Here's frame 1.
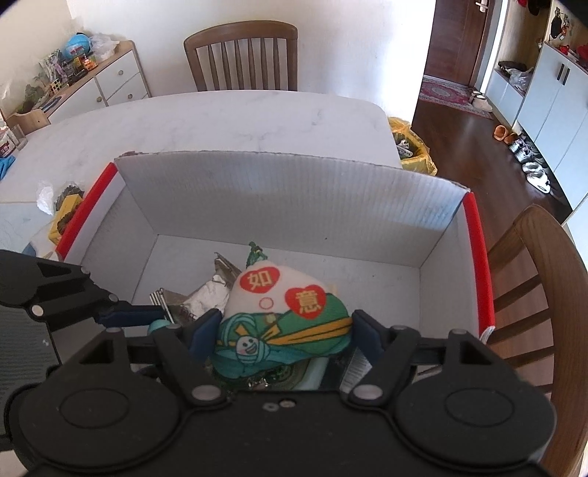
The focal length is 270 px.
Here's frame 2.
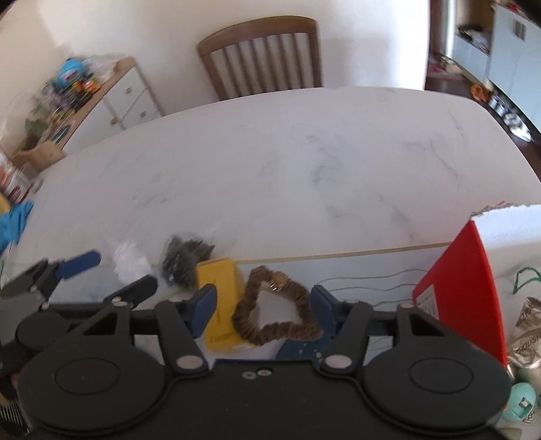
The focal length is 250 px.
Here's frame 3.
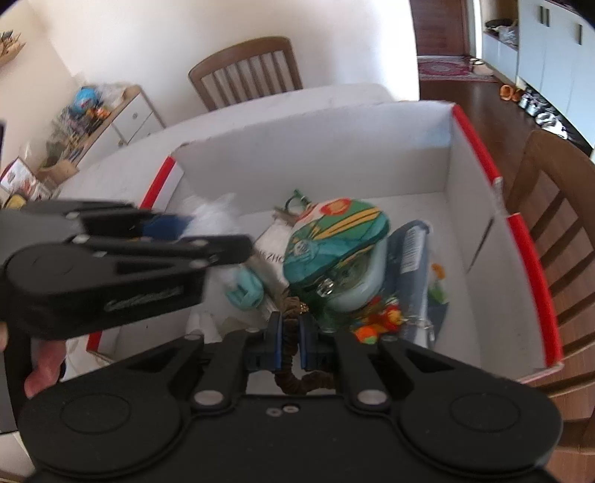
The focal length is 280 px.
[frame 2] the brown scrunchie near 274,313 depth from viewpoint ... 7.8 inches
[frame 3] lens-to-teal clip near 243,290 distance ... 8.3 inches
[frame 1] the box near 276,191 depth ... 7.7 inches
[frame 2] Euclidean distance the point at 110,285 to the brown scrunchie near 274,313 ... 7.7 inches
